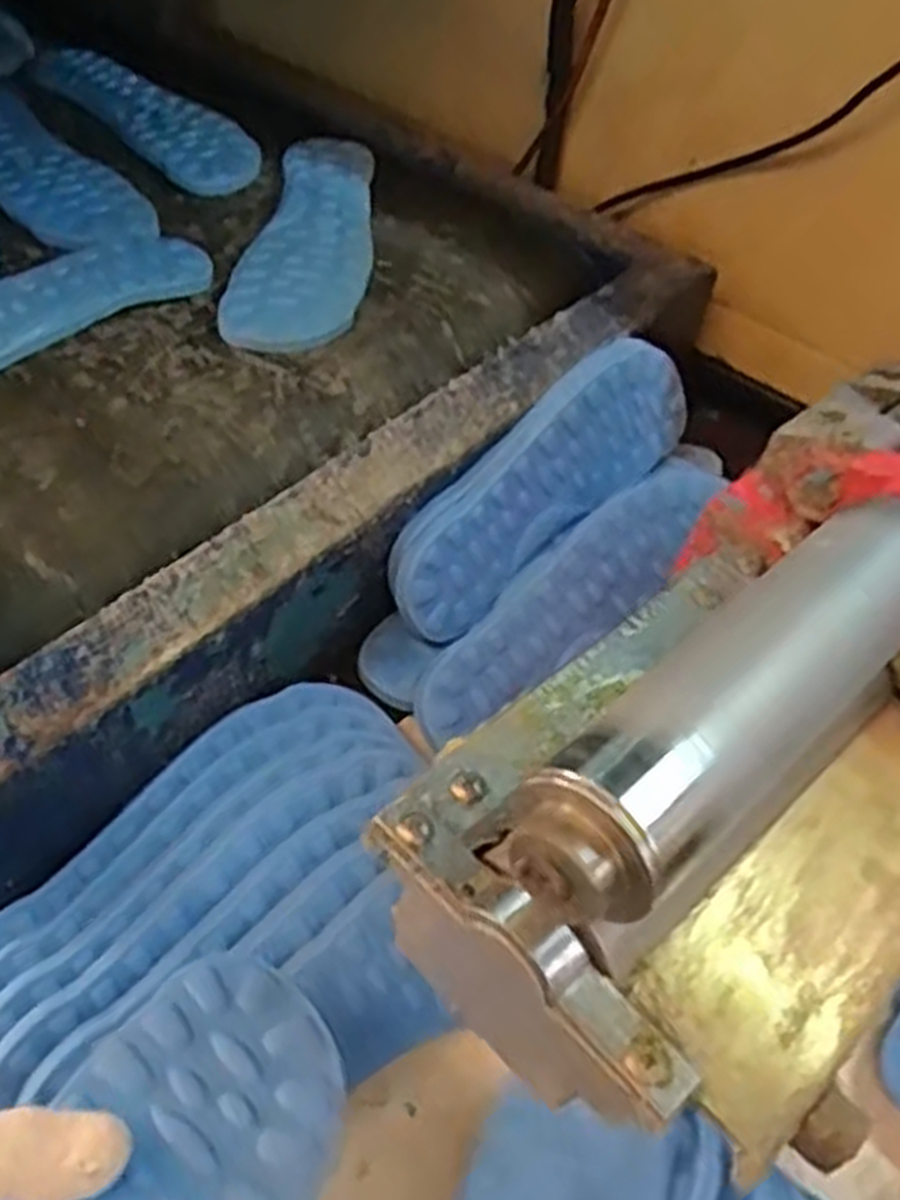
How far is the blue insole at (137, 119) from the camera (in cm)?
79.4
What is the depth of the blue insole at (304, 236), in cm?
67.5
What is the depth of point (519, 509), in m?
0.56
